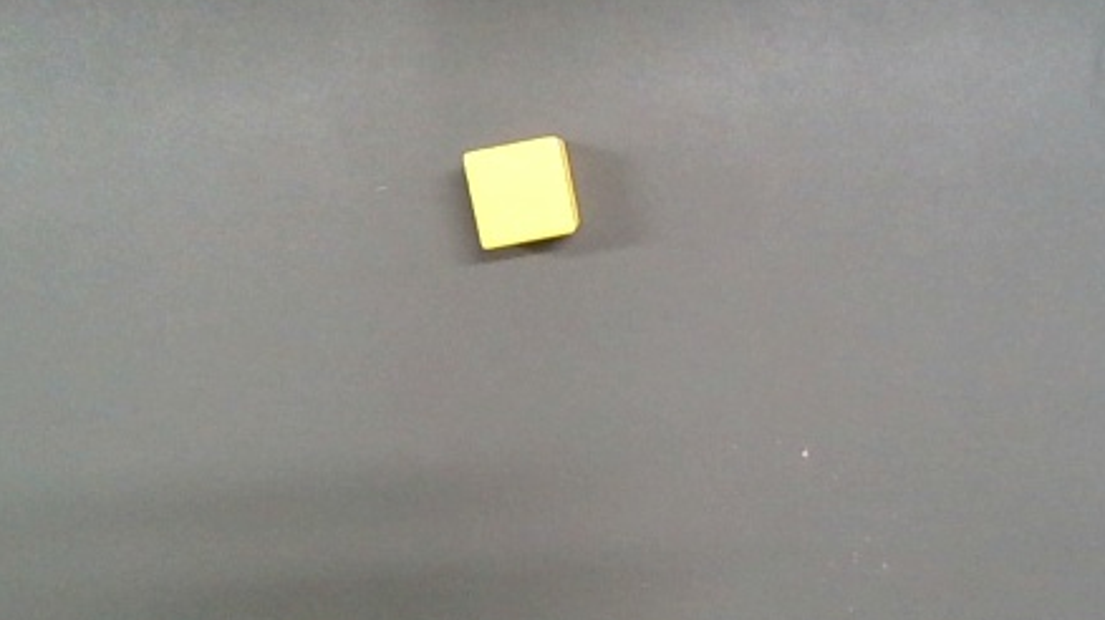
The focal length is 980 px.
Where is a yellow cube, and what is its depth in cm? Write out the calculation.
Location: (518, 182)
Edges: (473, 202), (570, 183)
Apparent size = √((570 - 473)² + (202 - 183)²) = 99 px
Actual size ≈ 5.0 cm
Distance = focal length × actual size / apparent size = 980 × 5.0 / 99 = 49.5 cm
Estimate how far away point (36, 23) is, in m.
0.534
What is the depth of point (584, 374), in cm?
56.7
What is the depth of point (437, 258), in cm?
55.5
